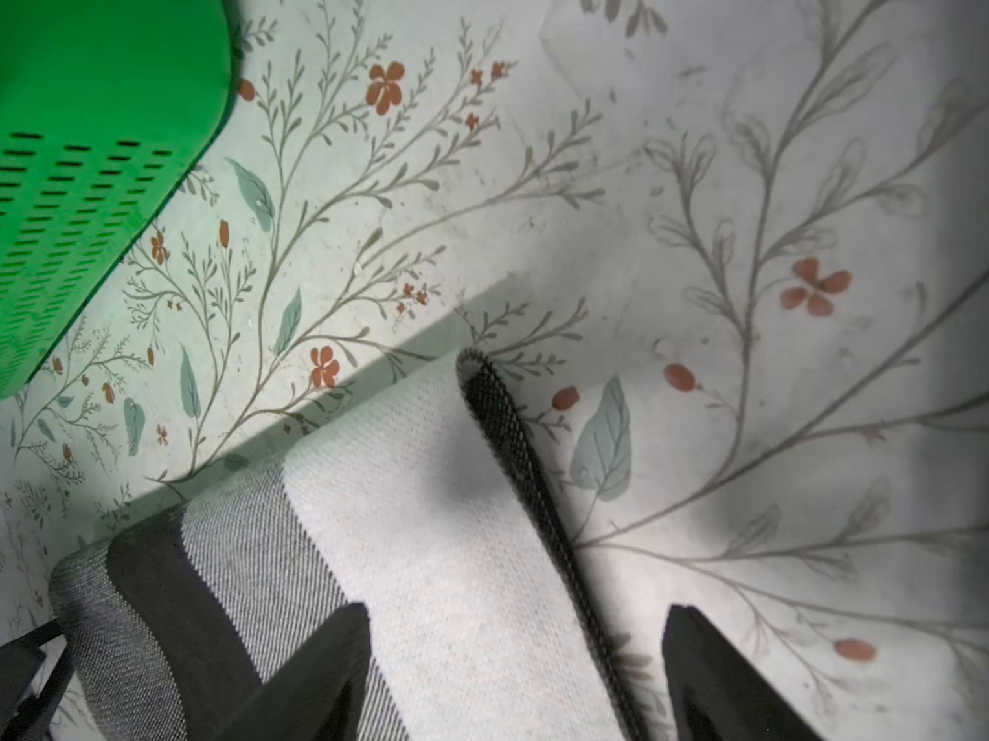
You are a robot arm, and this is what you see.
The distance from the fingertips to the cloth at pixel 187,605 is 17.5 cm.
The distance from the fingertips to the green basket at pixel 75,95 is 18.1 cm.
